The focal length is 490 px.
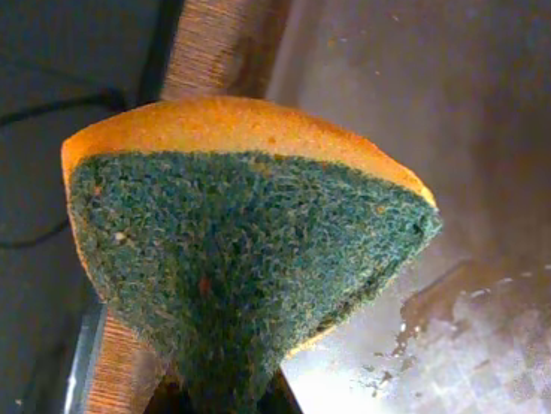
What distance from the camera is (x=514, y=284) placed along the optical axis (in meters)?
0.202

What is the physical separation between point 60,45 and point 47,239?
0.064 metres

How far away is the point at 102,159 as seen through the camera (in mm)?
69

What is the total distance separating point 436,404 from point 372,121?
0.118 m

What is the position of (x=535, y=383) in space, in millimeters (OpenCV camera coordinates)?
(107, 73, 214)

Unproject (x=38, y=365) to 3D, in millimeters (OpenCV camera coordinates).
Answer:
(-84, 56, 166)

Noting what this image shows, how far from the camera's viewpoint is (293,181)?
7.2 centimetres

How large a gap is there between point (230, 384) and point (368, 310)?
5.04 inches

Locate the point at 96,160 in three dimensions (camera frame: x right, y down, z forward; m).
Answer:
(-0.027, -0.007, 0.070)

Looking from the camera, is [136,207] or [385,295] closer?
[136,207]

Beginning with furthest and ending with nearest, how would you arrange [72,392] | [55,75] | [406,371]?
[406,371]
[72,392]
[55,75]

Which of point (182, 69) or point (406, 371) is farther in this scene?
point (406, 371)

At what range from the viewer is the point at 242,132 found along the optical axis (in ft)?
0.237

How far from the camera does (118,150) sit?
0.228 ft

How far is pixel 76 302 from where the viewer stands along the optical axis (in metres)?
0.164

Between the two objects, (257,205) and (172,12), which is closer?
(257,205)

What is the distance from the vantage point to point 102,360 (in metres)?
0.171

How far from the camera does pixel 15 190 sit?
15.2cm

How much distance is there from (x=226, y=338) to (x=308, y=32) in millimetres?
121

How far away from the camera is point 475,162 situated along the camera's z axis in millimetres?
187

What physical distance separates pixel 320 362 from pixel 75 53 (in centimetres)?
14.2

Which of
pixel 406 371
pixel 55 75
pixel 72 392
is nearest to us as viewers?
pixel 55 75
